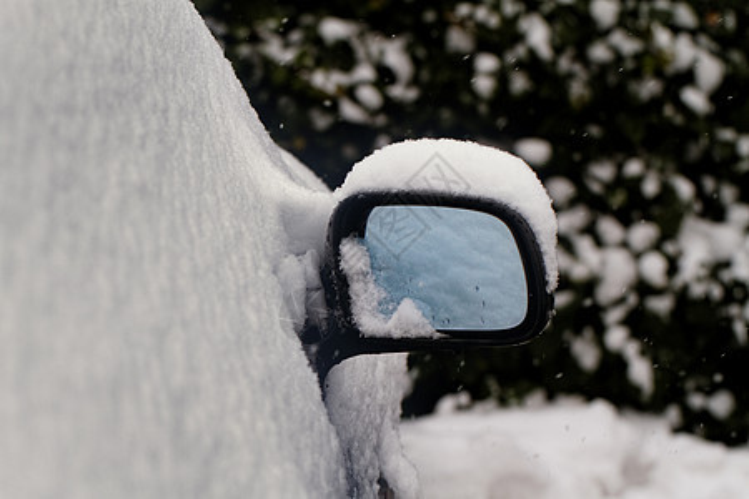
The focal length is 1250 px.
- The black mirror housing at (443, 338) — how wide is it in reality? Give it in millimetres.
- Just about 205 mm.
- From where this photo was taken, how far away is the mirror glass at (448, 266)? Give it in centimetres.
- Looks like 127.5 cm.
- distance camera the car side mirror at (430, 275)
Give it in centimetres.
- Approximately 126.3 cm.
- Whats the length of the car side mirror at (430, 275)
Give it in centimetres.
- 21.7 cm or so.
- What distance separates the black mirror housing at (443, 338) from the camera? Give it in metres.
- Approximately 1.198 m.
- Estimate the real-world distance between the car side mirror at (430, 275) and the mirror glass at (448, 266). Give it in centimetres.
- Around 2.4 cm, point to point.
